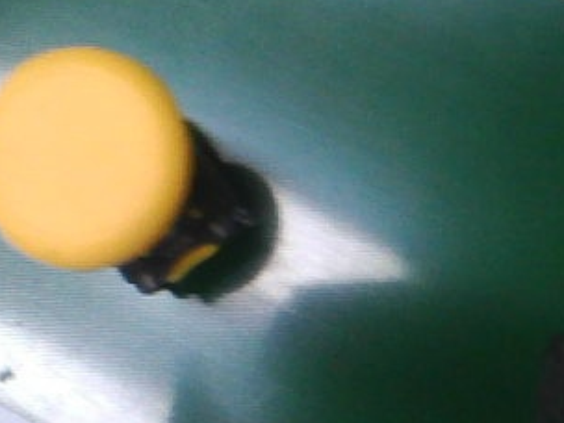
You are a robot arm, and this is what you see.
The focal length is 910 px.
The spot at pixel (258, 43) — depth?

It's 22.7 centimeters away.

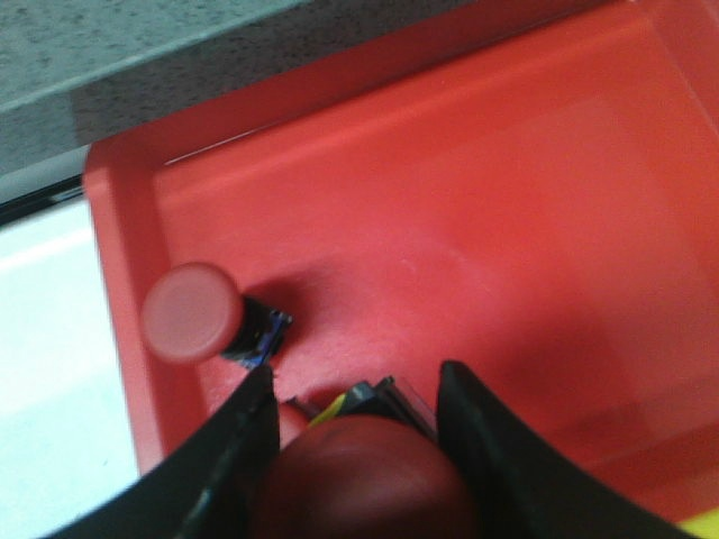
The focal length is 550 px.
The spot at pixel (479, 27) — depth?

It's 28.5 centimeters away.

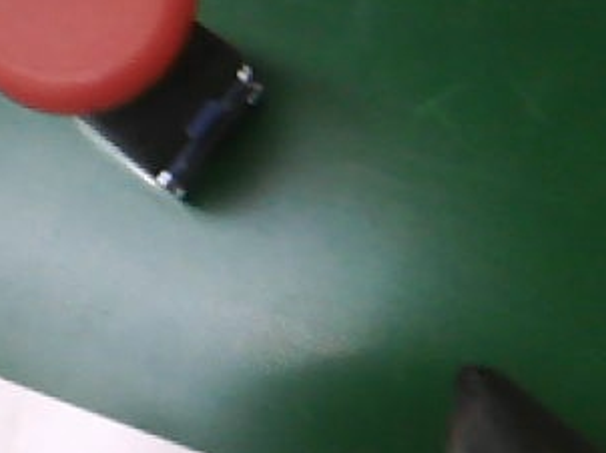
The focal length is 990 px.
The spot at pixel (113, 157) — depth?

It's 21.6 centimeters away.

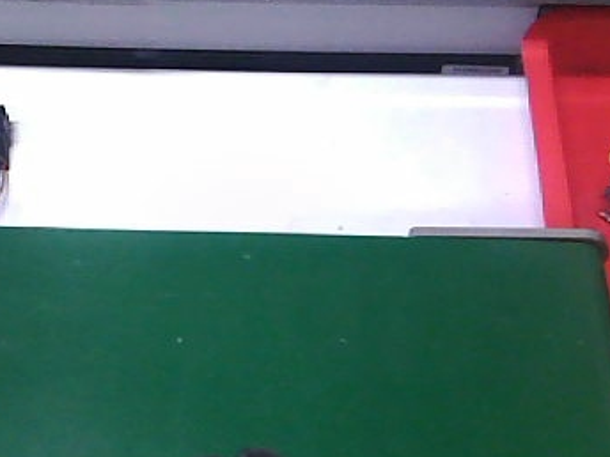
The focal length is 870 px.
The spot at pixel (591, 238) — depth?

It's 36.4 centimeters away.

